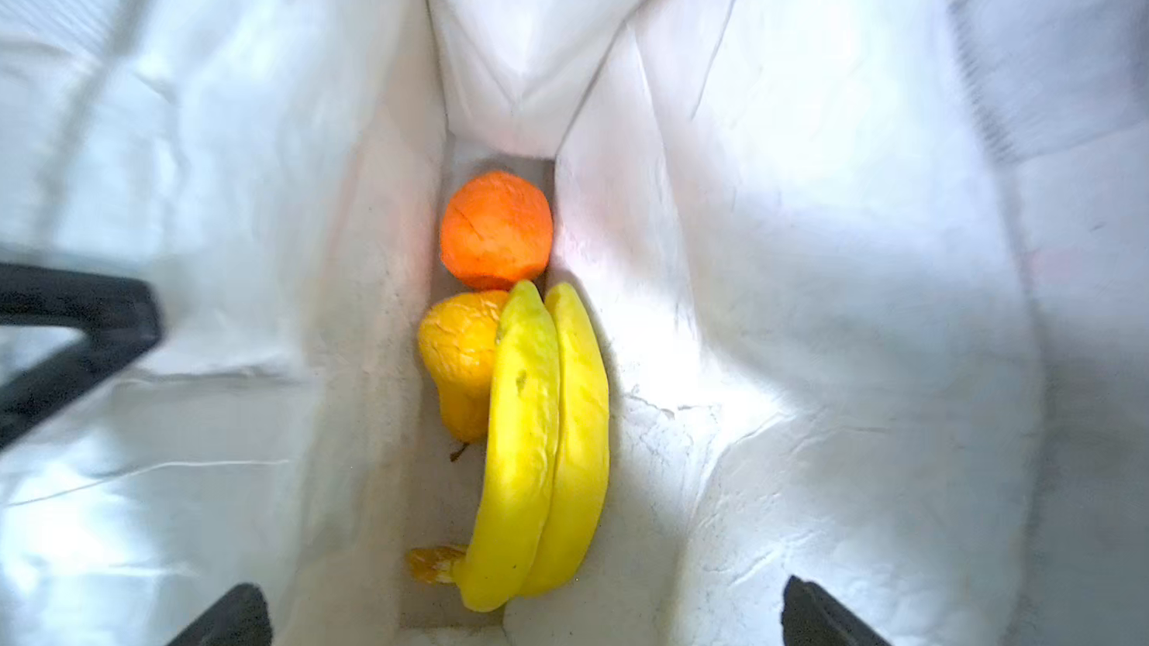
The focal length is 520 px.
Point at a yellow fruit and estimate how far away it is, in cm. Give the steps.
Location: (460, 326)
Edges: (445, 425), (466, 292)
Apparent span = √((466 − 445)² + (425 − 292)²) = 135 px
Real span ≈ 7.6 cm
Distance from the camera = focal length × real span ÷ apparent span = 520 × 7.6 ÷ 135 = 29.3 cm
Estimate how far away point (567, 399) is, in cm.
25.5
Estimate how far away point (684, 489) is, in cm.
24.0
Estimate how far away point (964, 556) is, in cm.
13.3
